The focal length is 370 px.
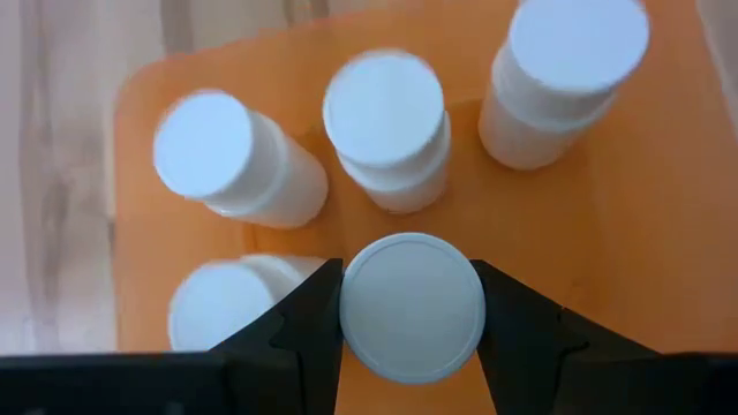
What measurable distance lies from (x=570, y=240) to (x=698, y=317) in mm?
57

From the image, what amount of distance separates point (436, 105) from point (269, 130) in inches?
2.32

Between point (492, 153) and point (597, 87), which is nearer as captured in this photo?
point (597, 87)

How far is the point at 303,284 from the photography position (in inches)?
3.41

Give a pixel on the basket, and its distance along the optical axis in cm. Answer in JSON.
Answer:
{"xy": [646, 231], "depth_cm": 16.1}

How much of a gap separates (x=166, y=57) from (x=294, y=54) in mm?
83

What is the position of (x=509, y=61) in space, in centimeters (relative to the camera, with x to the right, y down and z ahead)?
(4.1, -4.5, 11.1)

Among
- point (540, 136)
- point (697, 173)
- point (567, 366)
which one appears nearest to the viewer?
point (567, 366)

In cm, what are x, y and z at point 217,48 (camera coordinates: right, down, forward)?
(-8.9, -9.3, 21.3)

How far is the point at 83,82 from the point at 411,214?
221 millimetres

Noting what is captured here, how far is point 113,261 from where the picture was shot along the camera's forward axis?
0.209 m

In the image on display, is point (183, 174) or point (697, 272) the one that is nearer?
point (183, 174)

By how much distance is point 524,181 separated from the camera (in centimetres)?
17.1

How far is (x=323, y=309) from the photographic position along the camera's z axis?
7.6cm

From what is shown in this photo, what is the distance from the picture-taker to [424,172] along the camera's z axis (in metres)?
0.122

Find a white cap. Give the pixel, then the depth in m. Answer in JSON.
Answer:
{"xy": [386, 110], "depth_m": 0.108}

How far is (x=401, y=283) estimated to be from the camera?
9.1 centimetres

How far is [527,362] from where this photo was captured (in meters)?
0.071

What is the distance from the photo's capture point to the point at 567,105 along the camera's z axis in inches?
4.27
